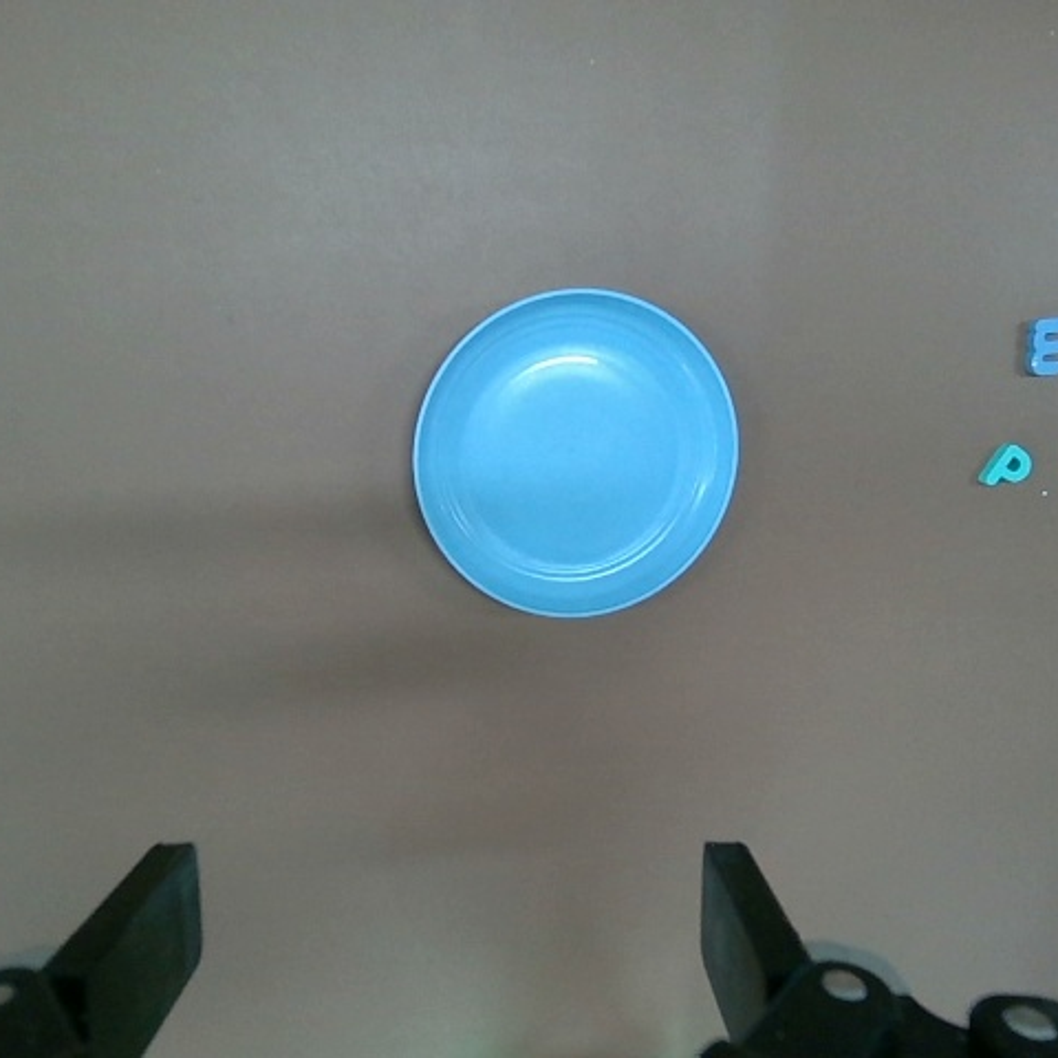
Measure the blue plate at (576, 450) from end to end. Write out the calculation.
True size ≈ 19.7 cm
Edges: (576, 289), (576, 616)
Size in the image = 616 − 289 = 327 px
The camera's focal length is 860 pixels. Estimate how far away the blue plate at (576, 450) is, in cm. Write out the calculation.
Depth = focal length × true size / size in the image = 860 × 19.7 / 327 = 51.8 cm
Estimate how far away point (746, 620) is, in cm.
57.9
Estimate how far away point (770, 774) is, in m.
0.612
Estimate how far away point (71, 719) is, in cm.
52.9
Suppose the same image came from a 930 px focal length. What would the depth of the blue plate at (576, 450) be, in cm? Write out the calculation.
Depth = focal length × true size / size in the image = 930 × 19.7 / 327 = 56.0 cm
